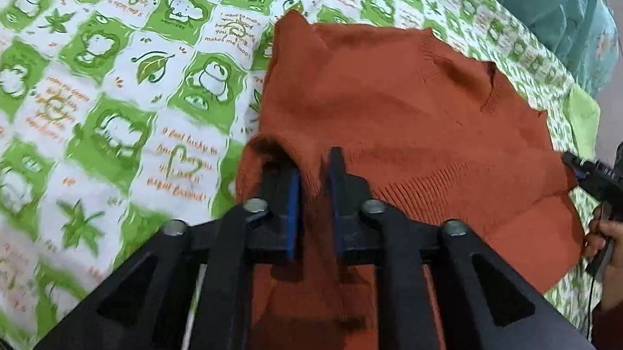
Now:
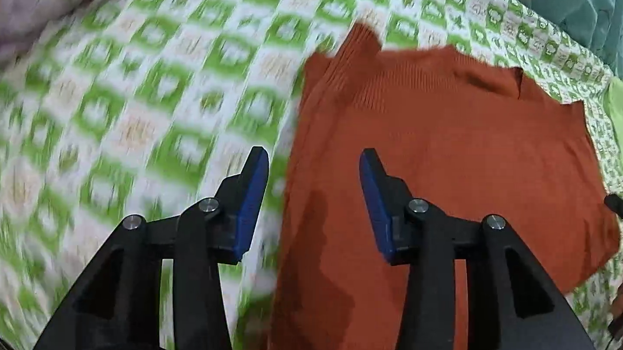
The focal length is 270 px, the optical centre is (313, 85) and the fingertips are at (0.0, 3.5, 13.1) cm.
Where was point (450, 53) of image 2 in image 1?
[426, 38]
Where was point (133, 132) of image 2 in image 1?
[52, 104]
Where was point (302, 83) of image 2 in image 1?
[266, 54]
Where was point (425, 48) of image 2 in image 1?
[401, 29]
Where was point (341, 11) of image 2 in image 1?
out of view
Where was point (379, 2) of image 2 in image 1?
out of view
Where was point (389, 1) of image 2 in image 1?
out of view
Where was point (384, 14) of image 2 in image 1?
out of view
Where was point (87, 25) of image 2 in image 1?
out of view
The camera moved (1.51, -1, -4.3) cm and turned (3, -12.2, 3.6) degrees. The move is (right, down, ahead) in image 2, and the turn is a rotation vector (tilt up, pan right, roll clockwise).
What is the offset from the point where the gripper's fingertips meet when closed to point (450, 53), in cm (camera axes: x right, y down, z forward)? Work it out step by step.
Match in image 1: (426, 38)
Lens distortion: too large to triangulate
Estimated depth: about 27.6 cm
Right of the camera: about 15.5 cm
Down from the camera: about -3.6 cm
Offset = (right, down, depth) - fingertips = (15.5, -3.6, 27.6) - (0.0, 3.5, 13.1) = (15.5, -7.1, 14.5) cm
Between the fingers? no
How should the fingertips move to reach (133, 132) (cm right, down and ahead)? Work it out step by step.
Match in image 1: (52, 104)
Lens distortion: too large to triangulate
Estimated depth: about 15.9 cm
Right of the camera: about -12.9 cm
Down from the camera: about 3.3 cm
Offset = (right, down, depth) - fingertips = (-12.9, 3.3, 15.9) - (0.0, 3.5, 13.1) = (-12.9, -0.2, 2.8) cm
Between the fingers? no
